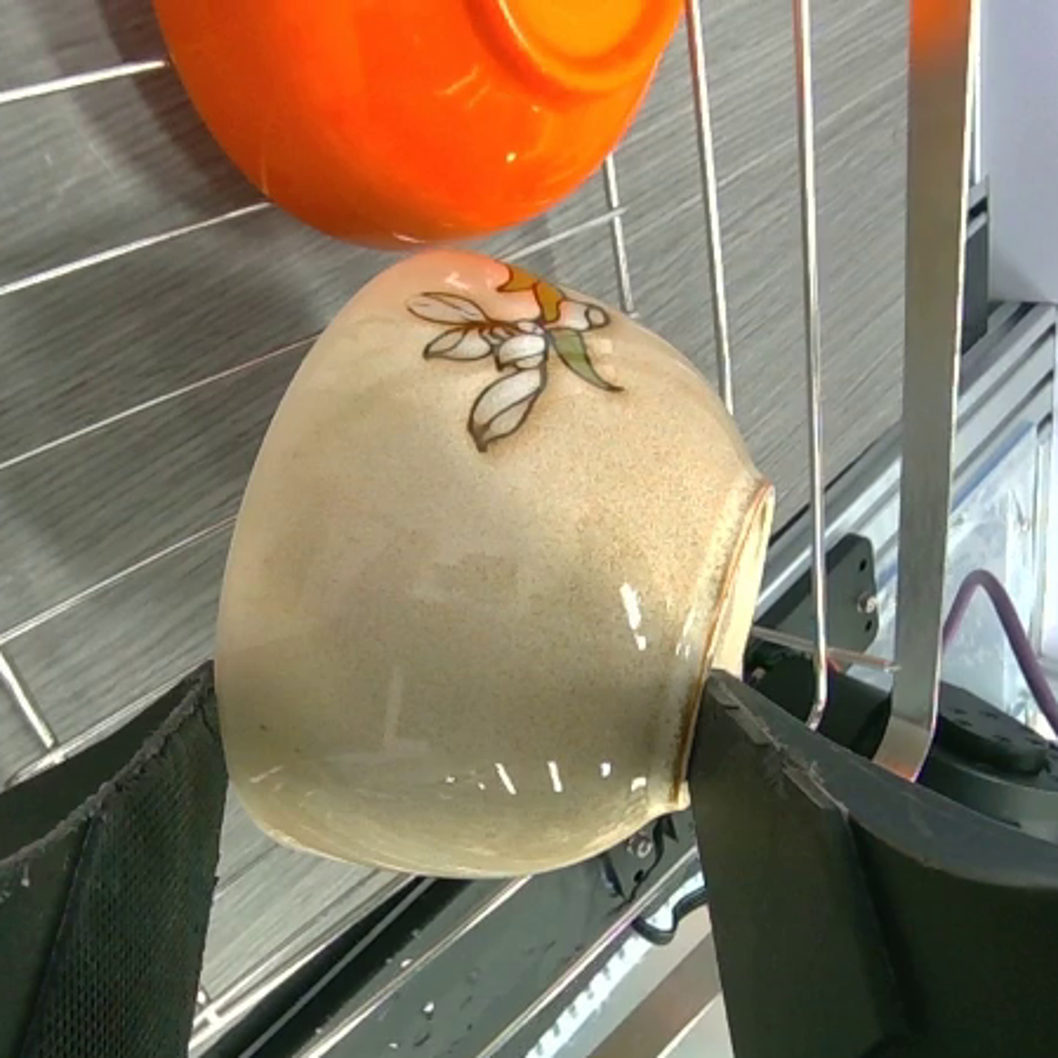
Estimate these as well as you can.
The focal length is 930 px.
**Question:** Would shoving the rack seen at (x=939, y=248) rightward bring it closer to the middle of the picture?
**Answer:** no

**Question:** Which side of the photo is the rack seen at (x=939, y=248) on, right or left?
**Answer:** right

